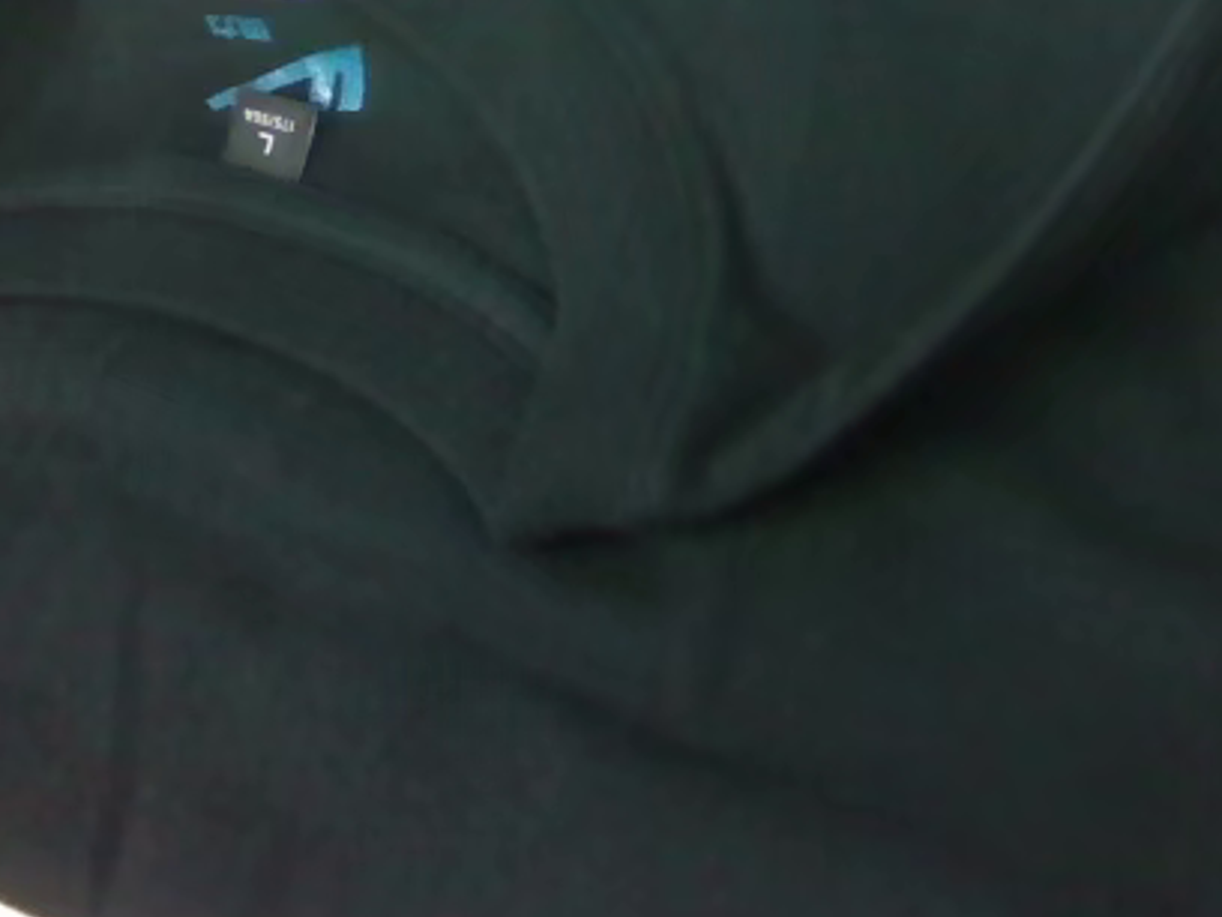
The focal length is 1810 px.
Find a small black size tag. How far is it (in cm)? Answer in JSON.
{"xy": [280, 142], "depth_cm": 31.8}
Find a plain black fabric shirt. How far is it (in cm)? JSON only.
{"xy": [1055, 112], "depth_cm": 25.9}
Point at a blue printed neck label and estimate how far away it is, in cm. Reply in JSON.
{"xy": [280, 52], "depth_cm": 32.4}
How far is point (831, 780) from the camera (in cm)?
23.6
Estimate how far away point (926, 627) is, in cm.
23.7
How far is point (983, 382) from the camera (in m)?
0.245
